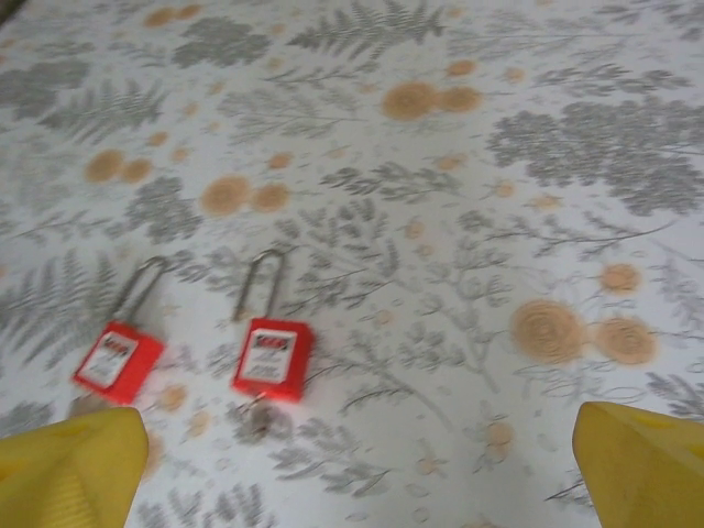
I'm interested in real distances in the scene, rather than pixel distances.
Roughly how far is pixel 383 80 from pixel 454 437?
0.298 meters

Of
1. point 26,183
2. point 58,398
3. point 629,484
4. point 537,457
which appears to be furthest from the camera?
point 26,183

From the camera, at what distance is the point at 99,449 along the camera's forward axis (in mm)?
78

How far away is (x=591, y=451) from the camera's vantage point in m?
0.088

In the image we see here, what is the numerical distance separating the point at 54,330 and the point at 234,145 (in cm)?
20.6

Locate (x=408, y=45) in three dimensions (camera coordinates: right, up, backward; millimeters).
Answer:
(50, 203, -397)

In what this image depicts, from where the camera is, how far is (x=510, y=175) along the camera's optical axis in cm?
30.5

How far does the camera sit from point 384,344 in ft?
0.869

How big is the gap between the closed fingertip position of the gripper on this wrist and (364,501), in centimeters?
16.0

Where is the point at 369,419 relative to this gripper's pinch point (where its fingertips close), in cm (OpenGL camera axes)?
(0.7, -5.4, -15.2)

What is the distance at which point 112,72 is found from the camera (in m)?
0.486

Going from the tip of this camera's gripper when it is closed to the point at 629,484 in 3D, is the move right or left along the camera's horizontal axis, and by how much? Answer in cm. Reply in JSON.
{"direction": "right", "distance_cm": 4.9}

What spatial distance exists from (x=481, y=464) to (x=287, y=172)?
0.252 meters

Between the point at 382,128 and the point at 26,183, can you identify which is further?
the point at 26,183

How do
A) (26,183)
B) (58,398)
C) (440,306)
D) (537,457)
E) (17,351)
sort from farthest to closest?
(26,183)
(17,351)
(58,398)
(440,306)
(537,457)

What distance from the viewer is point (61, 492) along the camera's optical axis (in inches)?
2.71

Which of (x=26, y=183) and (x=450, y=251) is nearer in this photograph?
(x=450, y=251)

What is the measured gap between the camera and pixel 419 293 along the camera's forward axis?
0.907 feet

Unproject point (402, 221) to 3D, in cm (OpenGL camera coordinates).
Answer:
(3.3, 3.0, -30.5)

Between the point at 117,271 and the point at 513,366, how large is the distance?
0.300 m

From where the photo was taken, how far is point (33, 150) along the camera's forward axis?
444mm

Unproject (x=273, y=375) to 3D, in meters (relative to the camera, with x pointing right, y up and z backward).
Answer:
(-0.047, -0.065, -0.248)

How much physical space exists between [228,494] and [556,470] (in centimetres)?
17.8

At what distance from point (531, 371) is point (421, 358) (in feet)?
0.202

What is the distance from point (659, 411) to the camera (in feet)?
0.713

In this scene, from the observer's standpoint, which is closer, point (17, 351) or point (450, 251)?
point (450, 251)

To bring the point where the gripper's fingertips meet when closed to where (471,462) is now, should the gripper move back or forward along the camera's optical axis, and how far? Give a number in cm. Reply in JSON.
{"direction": "forward", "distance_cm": 13.1}
